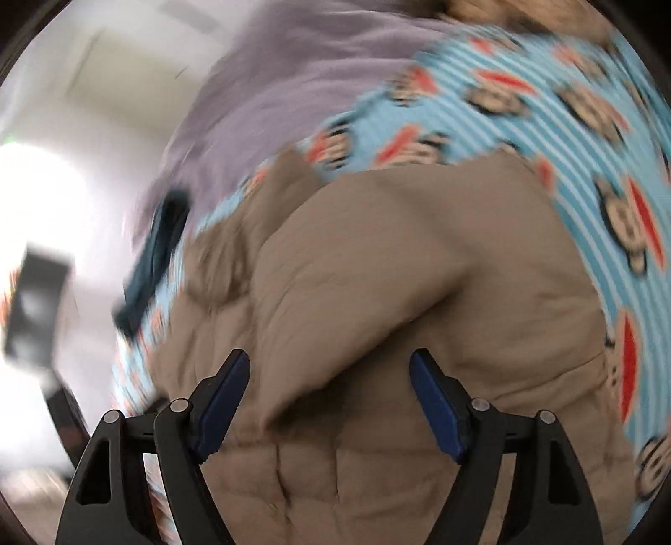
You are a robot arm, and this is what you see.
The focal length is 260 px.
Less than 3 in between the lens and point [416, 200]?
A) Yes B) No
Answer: B
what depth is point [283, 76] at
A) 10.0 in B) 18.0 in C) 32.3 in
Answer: B
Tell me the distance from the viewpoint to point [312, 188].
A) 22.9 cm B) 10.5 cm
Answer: A
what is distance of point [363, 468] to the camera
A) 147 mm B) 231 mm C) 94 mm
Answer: A
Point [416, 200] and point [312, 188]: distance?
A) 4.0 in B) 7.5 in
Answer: A
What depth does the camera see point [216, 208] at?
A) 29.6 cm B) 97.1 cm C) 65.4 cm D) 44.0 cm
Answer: D
